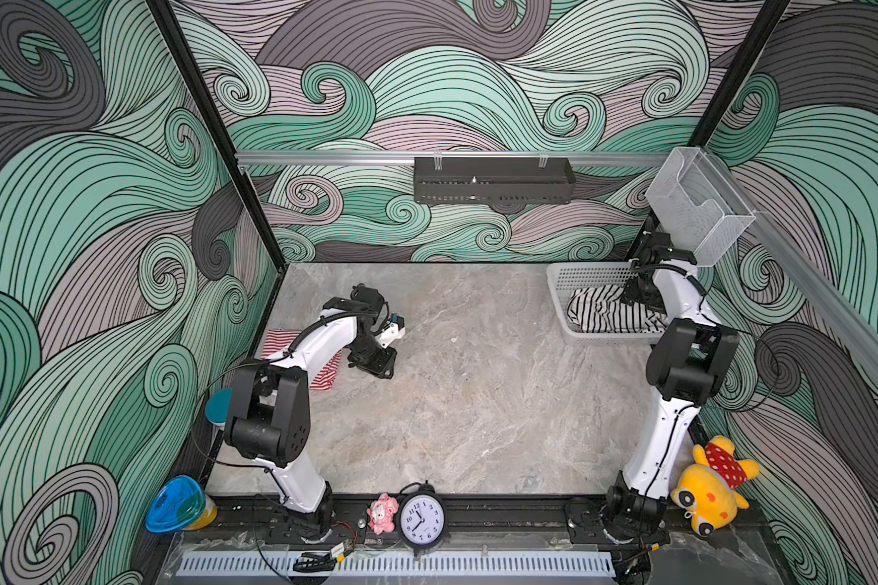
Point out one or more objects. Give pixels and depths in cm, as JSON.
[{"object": "blue yellow plastic toy", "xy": [180, 503], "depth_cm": 68.7}, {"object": "pink plush toy", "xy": [382, 518], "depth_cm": 72.2}, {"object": "white slotted cable duct", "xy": [260, 563], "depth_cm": 70.7}, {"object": "yellow plush toy red shirt", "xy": [707, 490], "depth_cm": 72.4}, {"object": "black round alarm clock", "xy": [422, 511], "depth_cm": 74.3}, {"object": "black base rail", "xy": [509, 520], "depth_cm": 76.0}]
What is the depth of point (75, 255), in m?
0.566
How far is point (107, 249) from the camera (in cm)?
62.0
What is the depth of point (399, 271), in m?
1.220
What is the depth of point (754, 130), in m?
0.787
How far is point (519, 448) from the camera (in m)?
0.855
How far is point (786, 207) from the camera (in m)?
0.713
